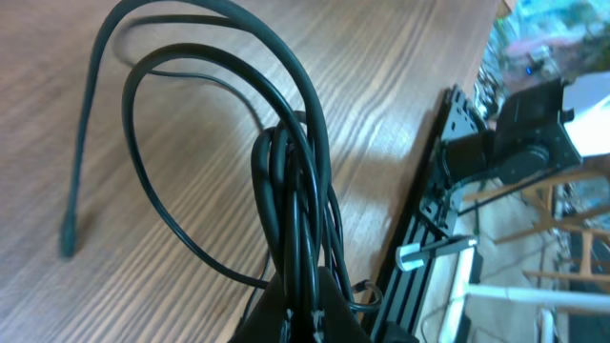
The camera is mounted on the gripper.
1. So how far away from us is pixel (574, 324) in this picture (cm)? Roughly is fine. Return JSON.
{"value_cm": 224}
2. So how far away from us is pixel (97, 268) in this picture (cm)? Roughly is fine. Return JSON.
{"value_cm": 22}
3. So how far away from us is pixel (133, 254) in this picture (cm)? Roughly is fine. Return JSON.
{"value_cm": 23}
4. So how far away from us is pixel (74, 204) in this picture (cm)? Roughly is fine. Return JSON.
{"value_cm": 22}
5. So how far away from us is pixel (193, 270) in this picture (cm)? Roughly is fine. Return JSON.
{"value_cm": 25}
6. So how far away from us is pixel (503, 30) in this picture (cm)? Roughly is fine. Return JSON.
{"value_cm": 205}
